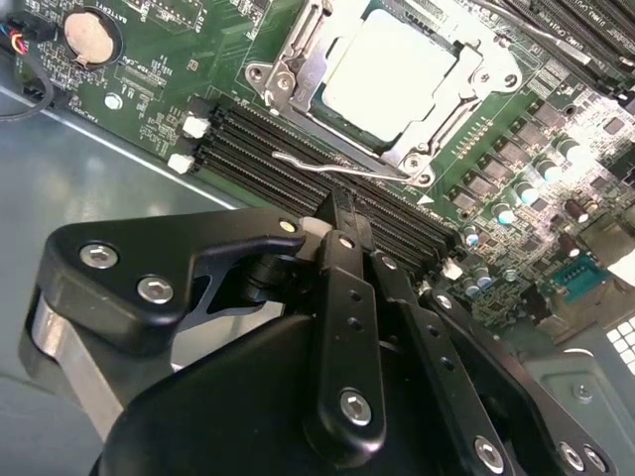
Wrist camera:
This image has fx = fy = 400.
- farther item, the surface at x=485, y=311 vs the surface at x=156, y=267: the surface at x=485, y=311
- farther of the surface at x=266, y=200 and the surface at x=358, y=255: the surface at x=266, y=200
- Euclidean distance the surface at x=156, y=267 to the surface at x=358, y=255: 6.1 centimetres
